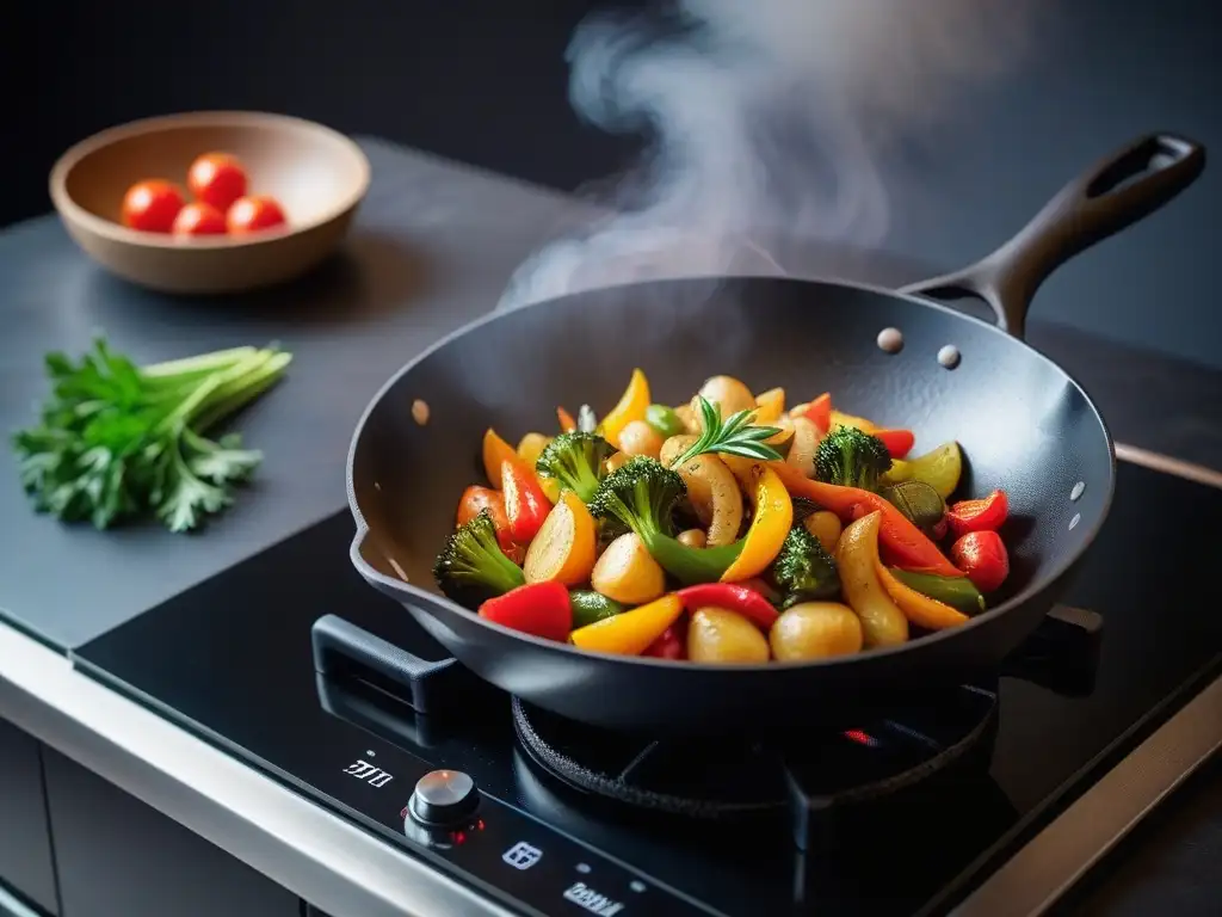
true length of the wooden bowl seen at [167, 153] ... 17.0 centimetres.
width across the parsley bunch seen at [142, 436] ... 9.0 centimetres.
the burner ring seen at [758, 762] end-to-end length ... 15.6 centimetres.
closer: the black wok seen at [807, 361] or the red bell pepper slice seen at [892, 521] ... The red bell pepper slice.
deeper of the parsley bunch seen at [142, 436] and the wooden bowl seen at [167, 153] ... The wooden bowl.
